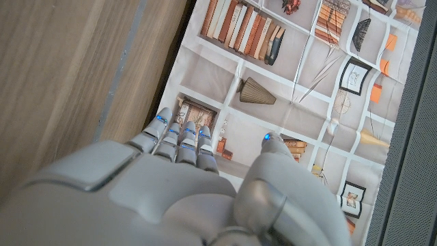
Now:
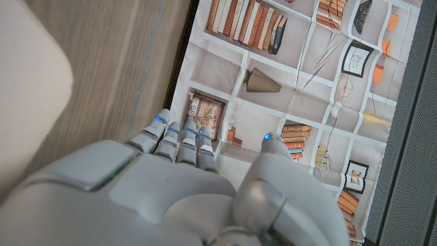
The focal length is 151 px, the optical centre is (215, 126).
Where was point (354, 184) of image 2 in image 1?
[350, 207]
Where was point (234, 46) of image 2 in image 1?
[229, 53]
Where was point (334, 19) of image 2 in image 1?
[332, 34]
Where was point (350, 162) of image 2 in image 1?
[346, 183]
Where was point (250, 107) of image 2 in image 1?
[243, 118]
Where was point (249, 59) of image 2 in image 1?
[244, 68]
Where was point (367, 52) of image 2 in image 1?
[365, 70]
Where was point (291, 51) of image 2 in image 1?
[288, 63]
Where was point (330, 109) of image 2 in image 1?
[326, 126]
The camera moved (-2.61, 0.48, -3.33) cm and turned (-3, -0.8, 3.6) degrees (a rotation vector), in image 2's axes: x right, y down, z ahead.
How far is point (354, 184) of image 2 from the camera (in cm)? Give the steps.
Same point in image 1: (350, 207)
Lens distortion: small, but non-square pixels can throw off triangulation
Depth by eye ≈ 59.0 cm
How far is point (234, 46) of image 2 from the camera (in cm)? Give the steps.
Same point in image 1: (229, 53)
Lens distortion: small, but non-square pixels can throw off triangulation
Depth by eye ≈ 49.8 cm
